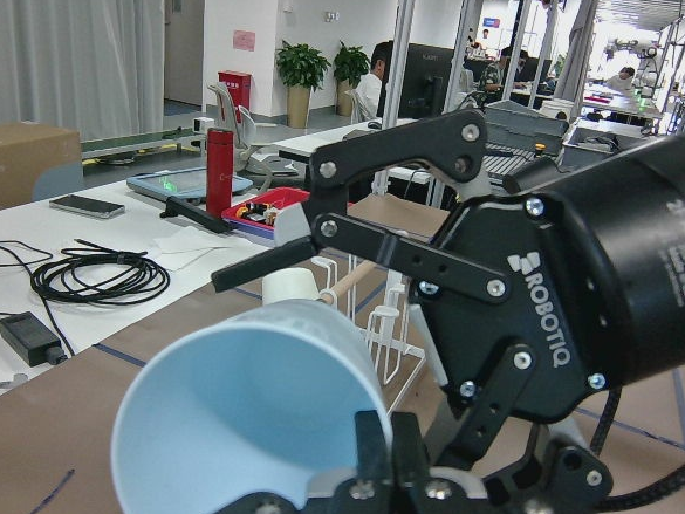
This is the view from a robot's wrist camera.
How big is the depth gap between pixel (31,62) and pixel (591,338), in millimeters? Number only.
3350
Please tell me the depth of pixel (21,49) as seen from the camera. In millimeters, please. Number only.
3455
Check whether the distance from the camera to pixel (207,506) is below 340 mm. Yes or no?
yes
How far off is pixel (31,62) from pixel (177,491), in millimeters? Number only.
4118
